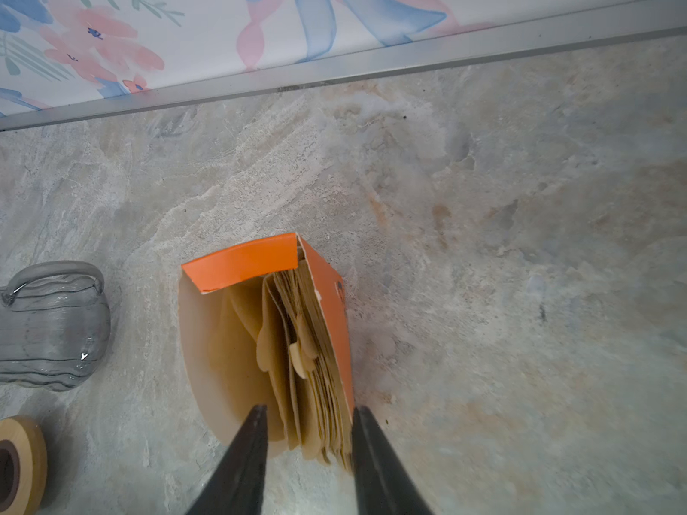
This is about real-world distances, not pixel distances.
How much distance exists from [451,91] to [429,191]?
2.82 inches

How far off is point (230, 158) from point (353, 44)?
148 mm

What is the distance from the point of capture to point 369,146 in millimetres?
230

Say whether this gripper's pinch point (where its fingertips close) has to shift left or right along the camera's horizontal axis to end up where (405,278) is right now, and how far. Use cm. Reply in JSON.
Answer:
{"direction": "right", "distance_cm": 5.4}

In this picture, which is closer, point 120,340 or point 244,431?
point 244,431

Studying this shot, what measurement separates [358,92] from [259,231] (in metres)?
0.136

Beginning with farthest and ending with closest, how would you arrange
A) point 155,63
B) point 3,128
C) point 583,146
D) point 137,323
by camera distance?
point 3,128
point 155,63
point 137,323
point 583,146

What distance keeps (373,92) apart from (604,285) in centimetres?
19.4

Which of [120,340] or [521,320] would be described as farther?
[120,340]

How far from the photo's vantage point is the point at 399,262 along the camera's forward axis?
21.1cm

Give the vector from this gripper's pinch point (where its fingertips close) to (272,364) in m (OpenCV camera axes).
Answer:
(-0.022, -0.003, 0.038)

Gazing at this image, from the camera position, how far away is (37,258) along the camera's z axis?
327 millimetres

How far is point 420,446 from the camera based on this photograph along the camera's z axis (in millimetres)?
190

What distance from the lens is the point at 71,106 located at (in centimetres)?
37.5

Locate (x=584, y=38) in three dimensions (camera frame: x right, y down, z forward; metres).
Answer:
(0.153, -0.132, 0.206)

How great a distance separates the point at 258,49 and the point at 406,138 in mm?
174

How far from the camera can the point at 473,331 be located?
19.3 cm

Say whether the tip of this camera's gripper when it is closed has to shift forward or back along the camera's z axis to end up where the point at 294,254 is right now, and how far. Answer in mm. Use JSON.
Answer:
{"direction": "forward", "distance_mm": 19}

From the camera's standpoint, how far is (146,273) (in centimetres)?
27.3

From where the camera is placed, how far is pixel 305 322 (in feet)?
0.403

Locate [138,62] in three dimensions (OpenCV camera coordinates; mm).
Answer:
(-230, -205, 297)

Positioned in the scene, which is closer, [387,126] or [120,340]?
[387,126]

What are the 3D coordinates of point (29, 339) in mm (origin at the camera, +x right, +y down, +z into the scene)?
(-263, 64, 211)

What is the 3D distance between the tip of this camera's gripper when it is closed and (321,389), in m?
0.039

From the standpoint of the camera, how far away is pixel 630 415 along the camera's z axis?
0.169 meters

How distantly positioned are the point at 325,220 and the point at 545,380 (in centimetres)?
16.8

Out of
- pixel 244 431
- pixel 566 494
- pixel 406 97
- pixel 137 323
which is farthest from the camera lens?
pixel 137 323
